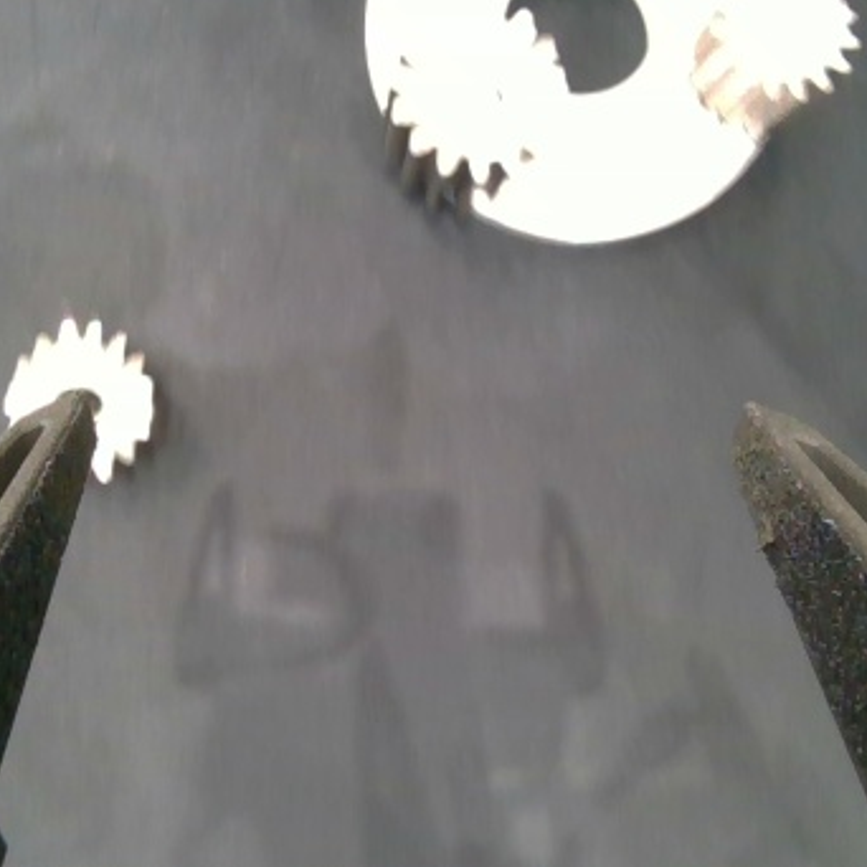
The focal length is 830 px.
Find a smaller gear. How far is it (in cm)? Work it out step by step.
Location: (472, 82)
Opposite edges: (389, 155), (558, 66)
Span in pixels = sqrt((558 - 389)**2 + (155 - 66)**2) = 191 px
True span ~ 6.0 cm
Depth = focal length * true span / span in pixels = 830 * 6.0 / 191 = 26.1 cm
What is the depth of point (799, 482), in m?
0.104
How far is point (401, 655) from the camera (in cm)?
26.1
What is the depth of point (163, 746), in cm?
25.8
